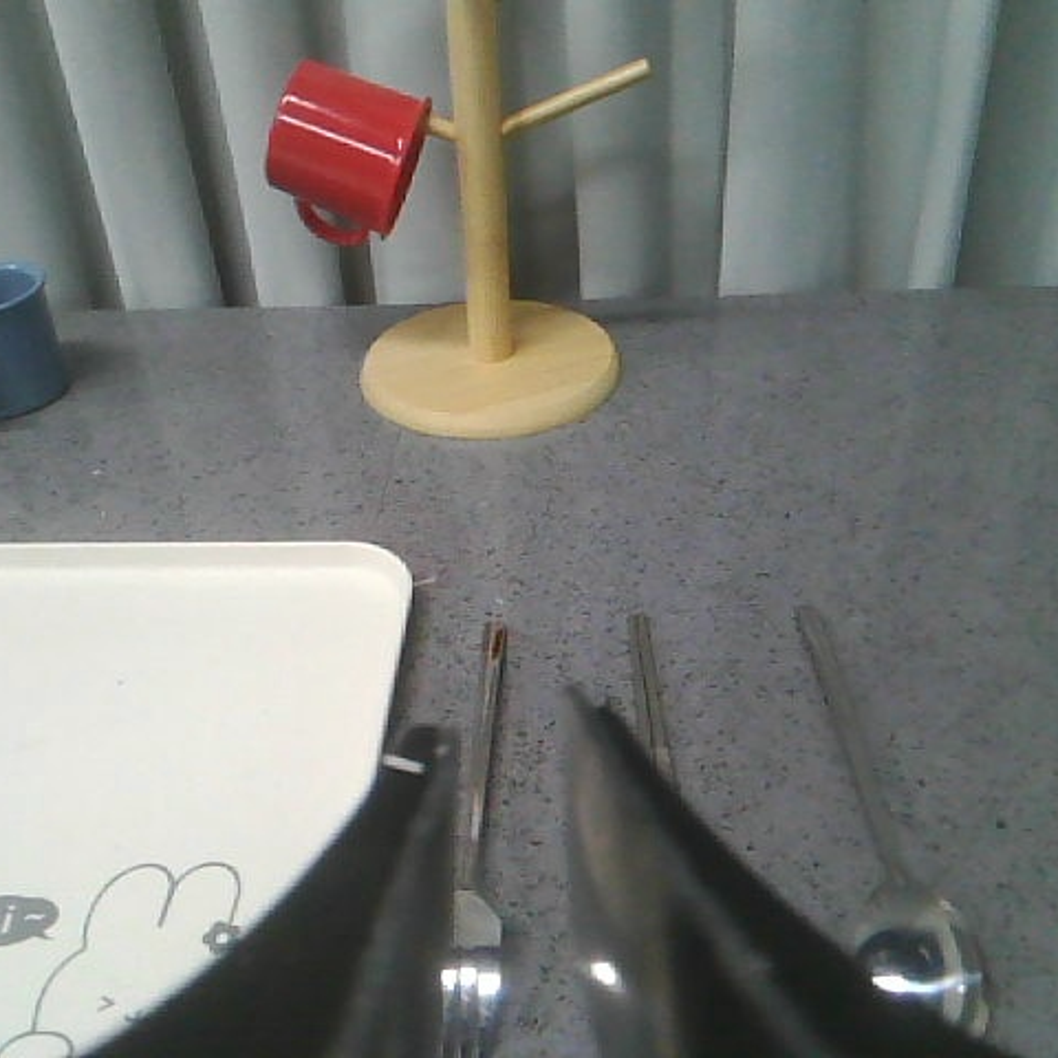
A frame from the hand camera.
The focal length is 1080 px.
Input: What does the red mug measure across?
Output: About 70 mm.
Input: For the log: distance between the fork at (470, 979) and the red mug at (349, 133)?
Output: About 379 mm.
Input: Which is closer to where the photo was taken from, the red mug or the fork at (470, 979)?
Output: The fork.
